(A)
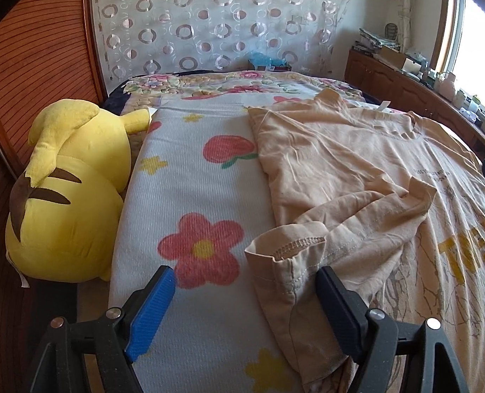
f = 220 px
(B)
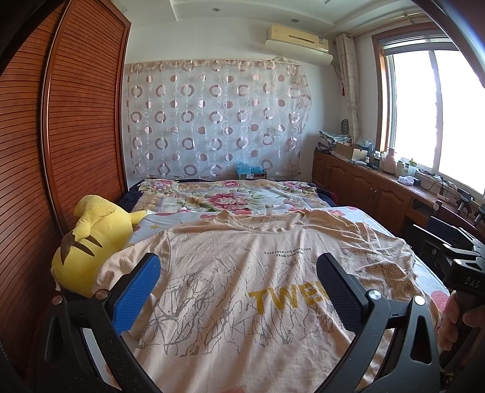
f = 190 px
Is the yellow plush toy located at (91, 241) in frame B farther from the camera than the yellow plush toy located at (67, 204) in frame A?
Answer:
Yes.
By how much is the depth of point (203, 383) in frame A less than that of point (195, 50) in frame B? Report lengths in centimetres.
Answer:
152.4 cm.
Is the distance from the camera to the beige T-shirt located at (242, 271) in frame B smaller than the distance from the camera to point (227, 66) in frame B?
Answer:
Yes.
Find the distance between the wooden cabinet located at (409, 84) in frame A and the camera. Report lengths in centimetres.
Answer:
111.0 cm.
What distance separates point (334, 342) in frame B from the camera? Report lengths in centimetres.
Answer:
16.4 cm.
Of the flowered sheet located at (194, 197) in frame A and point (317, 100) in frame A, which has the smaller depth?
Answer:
The flowered sheet located at (194, 197) in frame A.
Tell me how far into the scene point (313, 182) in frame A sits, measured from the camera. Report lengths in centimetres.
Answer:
16.5 cm.
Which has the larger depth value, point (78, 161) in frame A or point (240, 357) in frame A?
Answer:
Point (78, 161) in frame A.
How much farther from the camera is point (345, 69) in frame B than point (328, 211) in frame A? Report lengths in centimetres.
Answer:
145.1 cm.
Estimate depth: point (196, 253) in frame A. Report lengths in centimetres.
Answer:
13.0 cm.
